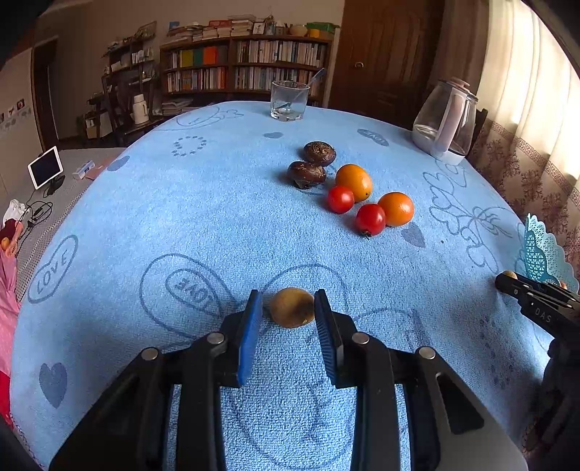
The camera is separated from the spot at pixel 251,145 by 28.6 cm.
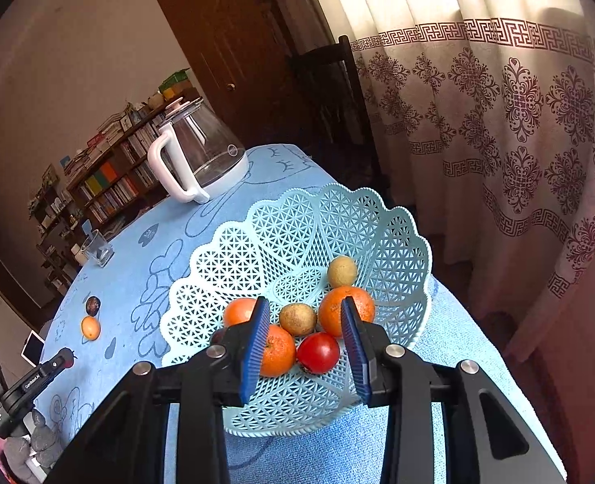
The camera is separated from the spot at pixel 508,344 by 50.3 cm.
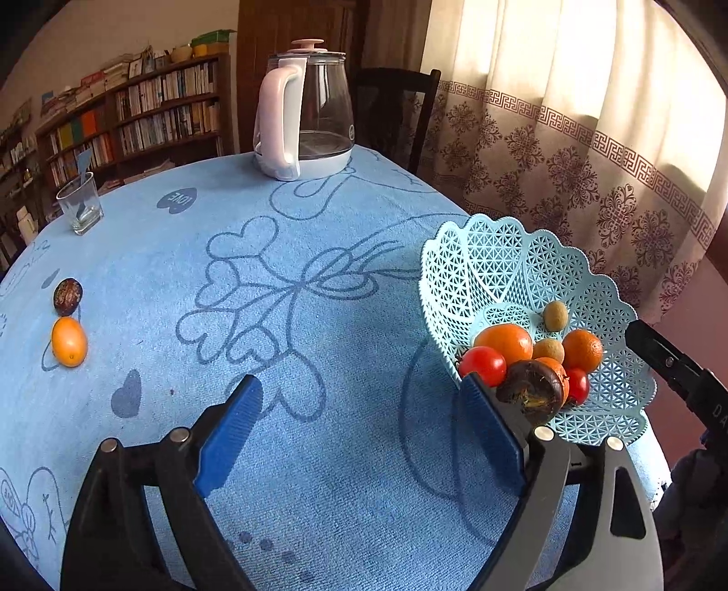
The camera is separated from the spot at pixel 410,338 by 19.2 cm.
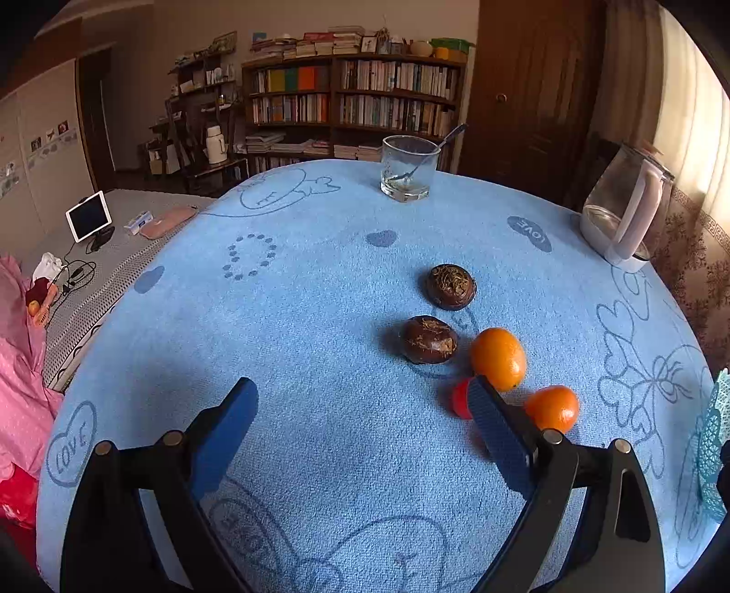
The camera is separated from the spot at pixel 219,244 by 24.8 cm.
